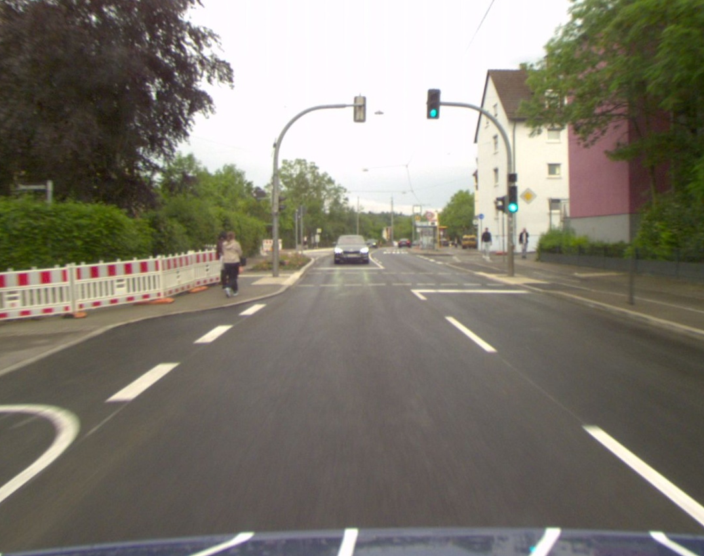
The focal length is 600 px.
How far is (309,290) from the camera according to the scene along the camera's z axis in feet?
57.7

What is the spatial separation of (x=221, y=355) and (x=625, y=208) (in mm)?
19405

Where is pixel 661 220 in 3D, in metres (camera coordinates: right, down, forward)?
(9.88, -1.86, 18.90)

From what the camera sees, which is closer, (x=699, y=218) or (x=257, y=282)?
(x=699, y=218)

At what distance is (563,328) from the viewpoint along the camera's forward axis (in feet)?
33.1

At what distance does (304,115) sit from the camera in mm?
20315

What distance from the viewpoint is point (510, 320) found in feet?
35.3

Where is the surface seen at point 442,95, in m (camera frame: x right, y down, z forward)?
(3.09, -6.24, 19.90)

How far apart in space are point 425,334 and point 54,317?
24.9 feet

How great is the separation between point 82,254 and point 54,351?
6099mm

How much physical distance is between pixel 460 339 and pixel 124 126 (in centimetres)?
1381

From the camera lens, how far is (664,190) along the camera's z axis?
22.4 m

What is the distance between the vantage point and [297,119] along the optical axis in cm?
2025

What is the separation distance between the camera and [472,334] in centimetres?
942

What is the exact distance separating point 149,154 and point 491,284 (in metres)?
12.8

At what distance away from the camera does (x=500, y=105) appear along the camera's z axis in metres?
45.6

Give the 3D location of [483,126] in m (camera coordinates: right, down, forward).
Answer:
(11.54, -13.33, 51.48)

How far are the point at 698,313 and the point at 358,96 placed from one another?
12372mm

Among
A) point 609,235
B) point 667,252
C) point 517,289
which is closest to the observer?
point 517,289

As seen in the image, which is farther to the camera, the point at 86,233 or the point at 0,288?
the point at 86,233

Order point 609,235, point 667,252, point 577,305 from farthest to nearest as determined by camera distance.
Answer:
point 609,235, point 667,252, point 577,305

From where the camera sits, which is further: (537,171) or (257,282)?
(537,171)

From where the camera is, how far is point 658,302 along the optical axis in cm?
1342
